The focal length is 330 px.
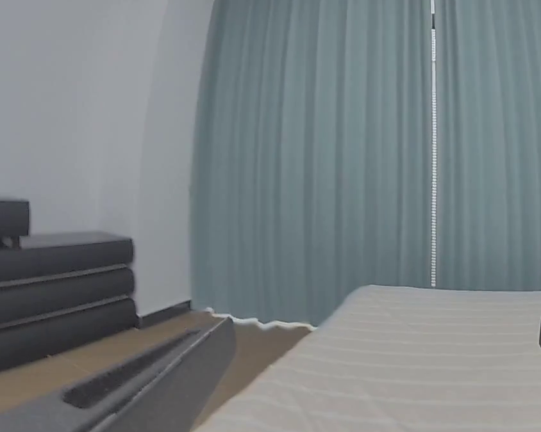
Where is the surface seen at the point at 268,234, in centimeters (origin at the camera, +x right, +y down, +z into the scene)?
(-1.2, 11.3, 211.1)

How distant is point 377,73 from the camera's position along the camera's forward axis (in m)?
1.739

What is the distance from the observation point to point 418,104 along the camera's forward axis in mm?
1632

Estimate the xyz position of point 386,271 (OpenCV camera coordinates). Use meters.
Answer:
(0.623, 0.322, 1.771)

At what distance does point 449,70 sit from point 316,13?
95.8 cm

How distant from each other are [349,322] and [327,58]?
154.3cm

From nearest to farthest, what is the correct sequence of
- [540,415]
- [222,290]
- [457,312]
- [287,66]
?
[540,415], [457,312], [287,66], [222,290]

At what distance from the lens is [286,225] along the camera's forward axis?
2.050 metres

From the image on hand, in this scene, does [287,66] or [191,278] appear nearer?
[287,66]

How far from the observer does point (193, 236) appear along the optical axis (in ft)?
7.867

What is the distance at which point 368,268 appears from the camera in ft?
5.968

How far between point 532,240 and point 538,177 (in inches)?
13.69

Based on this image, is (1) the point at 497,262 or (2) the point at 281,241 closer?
(1) the point at 497,262

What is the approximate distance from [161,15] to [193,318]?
1.948 m

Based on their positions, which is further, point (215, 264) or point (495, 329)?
point (215, 264)

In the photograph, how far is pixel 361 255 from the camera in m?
1.836

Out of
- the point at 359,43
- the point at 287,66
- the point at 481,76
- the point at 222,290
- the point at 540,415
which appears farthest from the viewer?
the point at 222,290

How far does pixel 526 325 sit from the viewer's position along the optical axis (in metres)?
0.847

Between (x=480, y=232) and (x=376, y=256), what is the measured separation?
58.8cm

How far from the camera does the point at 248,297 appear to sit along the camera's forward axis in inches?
87.00

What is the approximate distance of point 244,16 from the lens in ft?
7.194

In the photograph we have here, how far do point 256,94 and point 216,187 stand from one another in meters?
0.662

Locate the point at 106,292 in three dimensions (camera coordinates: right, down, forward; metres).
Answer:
(-0.937, 0.435, 1.918)
